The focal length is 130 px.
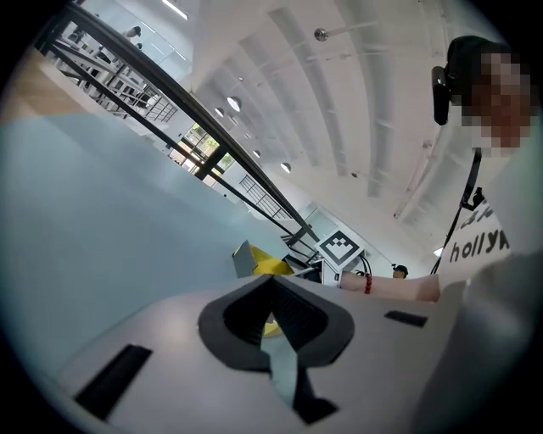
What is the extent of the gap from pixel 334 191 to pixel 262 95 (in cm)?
440.8

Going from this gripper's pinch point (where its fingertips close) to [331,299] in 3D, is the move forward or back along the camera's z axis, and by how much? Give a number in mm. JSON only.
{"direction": "back", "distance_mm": 47}

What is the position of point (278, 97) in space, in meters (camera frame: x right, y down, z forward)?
(0.231, -3.585, 3.129)

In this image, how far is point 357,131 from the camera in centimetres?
251.7

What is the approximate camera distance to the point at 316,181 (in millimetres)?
5289

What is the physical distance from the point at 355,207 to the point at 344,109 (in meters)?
3.266

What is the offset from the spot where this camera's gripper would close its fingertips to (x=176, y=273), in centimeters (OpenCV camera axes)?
(-14.2, 3.2, 3.8)

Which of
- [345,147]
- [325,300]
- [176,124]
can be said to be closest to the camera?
[325,300]

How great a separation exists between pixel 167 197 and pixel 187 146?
6368 mm

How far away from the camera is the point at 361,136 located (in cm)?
253.3

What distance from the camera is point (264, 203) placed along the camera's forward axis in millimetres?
6310

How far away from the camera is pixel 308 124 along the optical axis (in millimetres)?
3547

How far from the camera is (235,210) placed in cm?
63.7

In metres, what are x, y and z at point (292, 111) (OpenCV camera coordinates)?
(0.676, -3.301, 3.431)

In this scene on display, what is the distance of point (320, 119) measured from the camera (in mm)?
3048

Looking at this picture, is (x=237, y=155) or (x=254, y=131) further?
(x=254, y=131)

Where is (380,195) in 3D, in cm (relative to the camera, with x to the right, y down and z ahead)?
(360.2, -61.2, 343.8)

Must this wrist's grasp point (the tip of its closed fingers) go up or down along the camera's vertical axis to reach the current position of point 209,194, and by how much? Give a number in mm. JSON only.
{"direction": "up", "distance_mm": 136}

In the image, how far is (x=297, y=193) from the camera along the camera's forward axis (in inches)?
234.31

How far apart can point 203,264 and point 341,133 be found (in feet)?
13.930

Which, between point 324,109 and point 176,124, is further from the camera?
point 176,124

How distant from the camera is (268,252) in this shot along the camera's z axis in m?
0.514

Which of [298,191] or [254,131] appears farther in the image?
[298,191]

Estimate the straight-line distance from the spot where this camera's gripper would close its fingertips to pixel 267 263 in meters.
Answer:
0.271

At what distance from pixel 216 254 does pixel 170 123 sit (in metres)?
6.470

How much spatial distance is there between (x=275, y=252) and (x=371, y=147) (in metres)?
3.521

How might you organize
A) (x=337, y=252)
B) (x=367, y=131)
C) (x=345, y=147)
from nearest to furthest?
(x=337, y=252) → (x=367, y=131) → (x=345, y=147)
